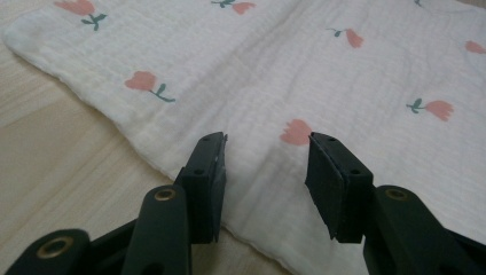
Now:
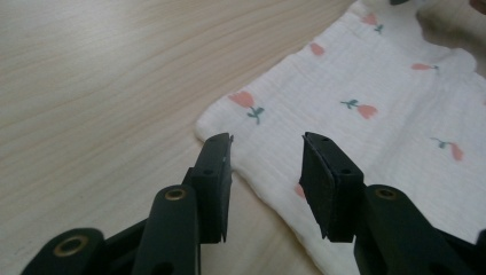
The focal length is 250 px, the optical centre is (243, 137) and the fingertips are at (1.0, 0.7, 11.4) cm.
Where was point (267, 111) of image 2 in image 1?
[111, 17]
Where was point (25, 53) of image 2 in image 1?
out of view
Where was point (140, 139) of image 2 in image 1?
out of view
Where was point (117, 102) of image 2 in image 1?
out of view
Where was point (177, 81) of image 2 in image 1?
out of view
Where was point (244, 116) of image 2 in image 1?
[77, 23]
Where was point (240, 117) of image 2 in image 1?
[70, 23]
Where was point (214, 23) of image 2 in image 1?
out of view
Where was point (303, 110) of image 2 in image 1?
[160, 13]
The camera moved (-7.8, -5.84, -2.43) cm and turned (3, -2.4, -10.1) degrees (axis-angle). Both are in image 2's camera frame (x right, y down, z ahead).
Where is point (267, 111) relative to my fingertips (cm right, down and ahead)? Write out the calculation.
Same point in image 1: (111, 17)
Lens distortion: small
With the camera's turn undone = (111, 17) rotated by (-3, 2.4, 10.1) degrees = (148, 15)
Disparity in x = 148 - 267 = -119 px
Pixels from centre = 148 - 243 = -95 px
Depth = (focal length · move right - pixels from centre · move ahead) / disparity = (250 · (-7.8) - (-95) · (-2.43)) / (-119) = (-1950 - 230.85) / (-119) = -2180.85 / (-119) = 18.3 cm
Right of the camera = (x - centre x) · depth / focal length = (267 - 243) · 18.3 / 250 = 1.8 cm
Down from the camera = (y - centre y) · depth / focal length = (111 - 137) · 18.3 / 250 = -1.9 cm
From the fingertips = (right, down, depth) - fingertips = (1.8, -1.9, 18.3) - (1.0, 0.7, 11.4) = (0.8, -2.6, 6.9) cm
Between the fingers? no
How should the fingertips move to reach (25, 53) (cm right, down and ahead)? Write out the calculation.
Same point in image 1: out of view, so can't triangulate
Depth by eye ≈ 16.1 cm
Right of the camera ≈ -14.2 cm
Down from the camera ≈ -5.5 cm
From the fingertips = (right, down, depth) - fingertips = (-14.2, -5.5, 16.1) - (1.0, 0.7, 11.4) = (-15.2, -6.2, 4.7) cm
Between the fingers? no
